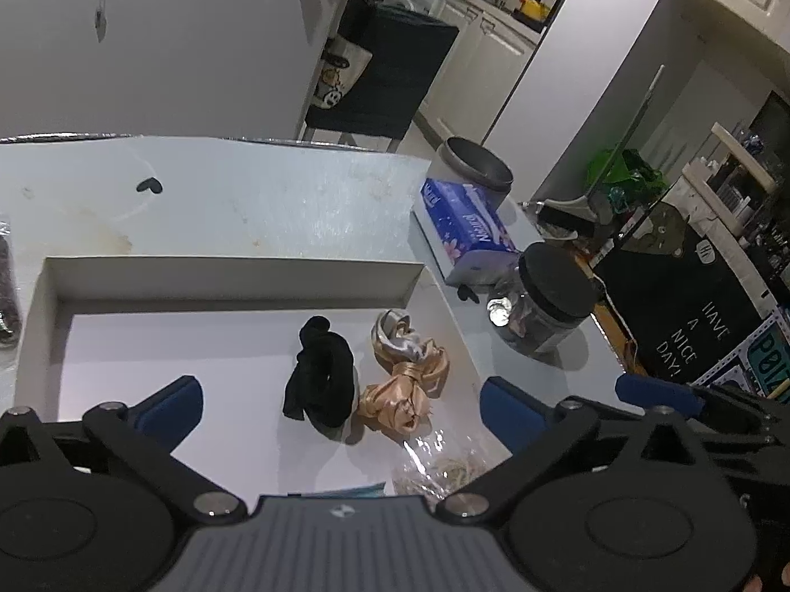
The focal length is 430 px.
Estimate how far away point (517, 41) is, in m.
1.635
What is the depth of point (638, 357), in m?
1.295
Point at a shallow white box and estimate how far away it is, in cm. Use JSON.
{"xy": [113, 327], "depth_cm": 29.0}
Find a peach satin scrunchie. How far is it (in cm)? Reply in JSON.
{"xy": [416, 363], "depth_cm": 32.2}
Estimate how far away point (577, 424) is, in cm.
8.0
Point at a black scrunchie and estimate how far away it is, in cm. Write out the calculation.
Position in the image: (321, 383)
Endpoints: (313, 421), (335, 333)
Apparent size = sqrt((335 - 313)^2 + (421 - 333)^2) = 91 px
Actual size: about 6.7 cm
Distance = focal length * actual size / apparent size = 430 * 6.7 / 91 = 31.7 cm
